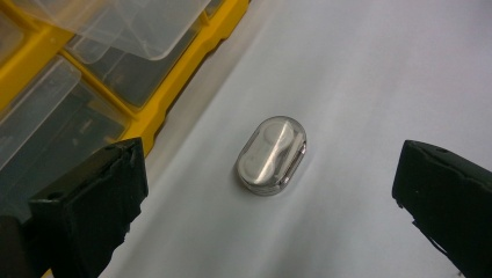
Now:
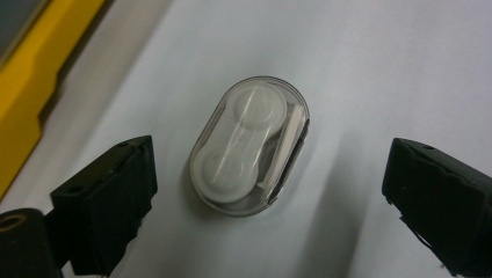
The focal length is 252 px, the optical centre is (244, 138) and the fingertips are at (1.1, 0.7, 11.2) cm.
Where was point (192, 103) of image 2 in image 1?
[239, 131]
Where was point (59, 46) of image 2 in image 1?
[170, 96]
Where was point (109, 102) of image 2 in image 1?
[191, 128]
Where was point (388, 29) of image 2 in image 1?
[364, 89]
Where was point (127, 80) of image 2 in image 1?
[202, 116]
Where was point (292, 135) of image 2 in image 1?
[295, 149]
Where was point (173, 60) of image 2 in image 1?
[230, 105]
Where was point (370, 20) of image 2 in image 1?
[353, 83]
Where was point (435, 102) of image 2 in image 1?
[391, 134]
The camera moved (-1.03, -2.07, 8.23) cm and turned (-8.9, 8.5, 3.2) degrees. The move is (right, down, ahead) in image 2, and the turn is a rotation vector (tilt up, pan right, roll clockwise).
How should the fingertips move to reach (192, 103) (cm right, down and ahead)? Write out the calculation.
Match in image 1: (239, 131)
Lens distortion: small
With the camera's turn undone = (239, 131) rotated by (8.9, -8.5, -3.2) degrees = (199, 92)
Parallax in y = 92 − 103 = -11 px
Pixels from centre = 92 − 138 = -46 px
Depth = (focal length × move down − pixels from centre × move ahead) / parallax = (252 × (-2.07) − (-46) × 8.23) / (-11) = (-521.64 − (-378.58)) / (-11) = -143.06 / (-11) = 13.0 cm
Right of the camera = (x − centre x) × depth / focal length = (192 − 244) × 13.0 / 252 = -2.7 cm
Down from the camera = (y − centre y) × depth / focal length = (103 − 138) × 13.0 / 252 = -1.8 cm
From the fingertips = (right, down, depth) − fingertips = (-2.7, -1.8, 13.0) − (1.1, 0.7, 11.2) = (-3.8, -2.5, 1.8) cm
Between the fingers? no
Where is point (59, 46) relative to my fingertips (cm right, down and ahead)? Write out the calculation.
Match in image 1: (170, 96)
Lens distortion: small
With the camera's turn undone = (170, 96) rotated by (8.9, -8.5, -3.2) degrees = (120, 56)
Parallax in x = 120 − 59 = 61 px
Pixels from centre = 120 − 244 = -124 px
Depth = (focal length × move right − pixels from centre × move ahead) / parallax = (252 × (-1.03) − (-124) × 8.23) / 61 = (-259.56 − (-1020.52)) / 61 = 760.96 / 61 = 12.5 cm
Right of the camera = (x − centre x) × depth / focal length = (59 − 244) × 12.5 / 252 = -9.2 cm
Down from the camera = (y − centre y) × depth / focal length = (46 − 138) × 12.5 / 252 = -4.6 cm
From the fingertips = (right, down, depth) − fingertips = (-9.2, -4.6, 12.5) − (1.1, 0.7, 11.2) = (-10.3, -5.3, 1.3) cm
Between the fingers? no
